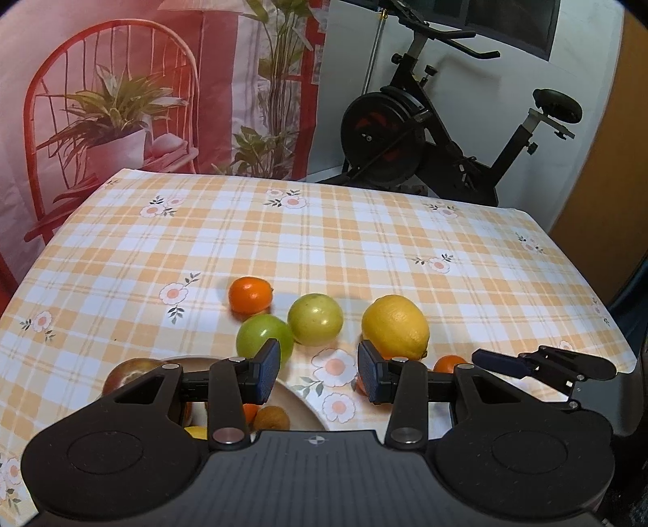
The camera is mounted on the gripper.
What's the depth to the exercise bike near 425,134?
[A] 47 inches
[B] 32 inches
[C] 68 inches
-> A
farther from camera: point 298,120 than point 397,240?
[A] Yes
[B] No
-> A
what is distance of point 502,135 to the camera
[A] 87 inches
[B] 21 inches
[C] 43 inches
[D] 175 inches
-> C
